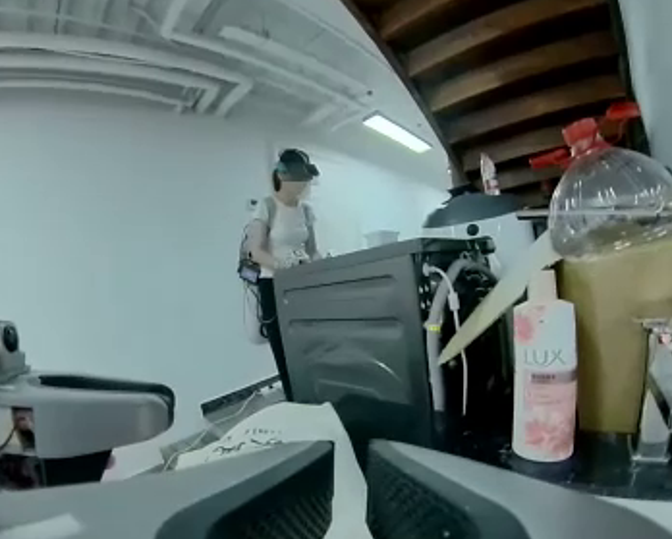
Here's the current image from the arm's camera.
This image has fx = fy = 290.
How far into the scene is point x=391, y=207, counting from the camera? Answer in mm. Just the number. 3737
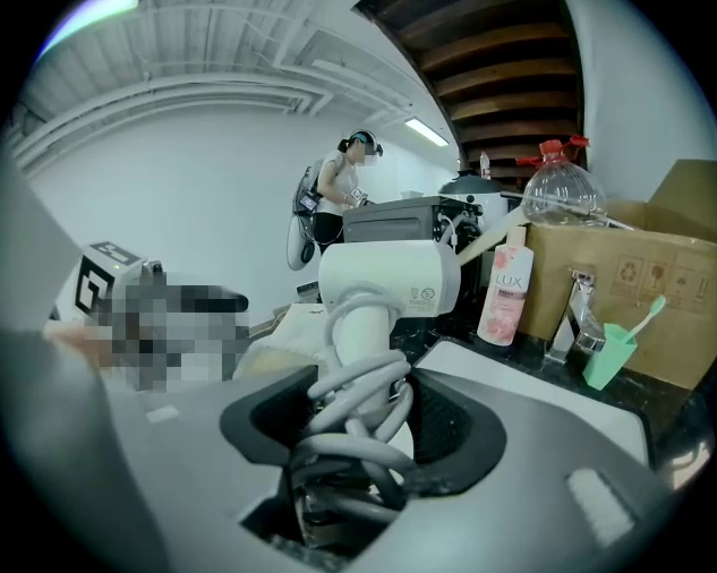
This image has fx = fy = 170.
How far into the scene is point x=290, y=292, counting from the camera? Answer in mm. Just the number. 2009
